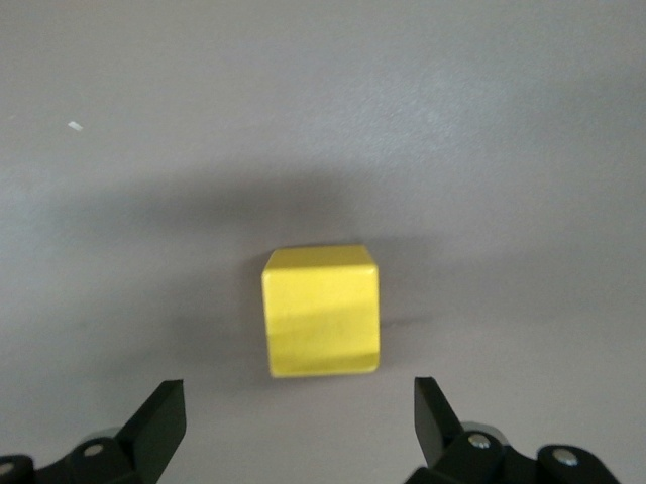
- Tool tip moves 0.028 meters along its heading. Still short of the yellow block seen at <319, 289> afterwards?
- Nope.
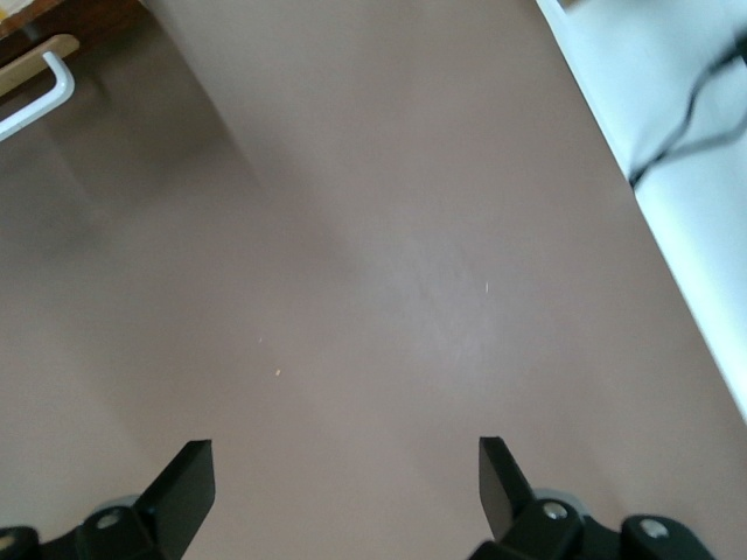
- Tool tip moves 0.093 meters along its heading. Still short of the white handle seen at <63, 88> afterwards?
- Yep.
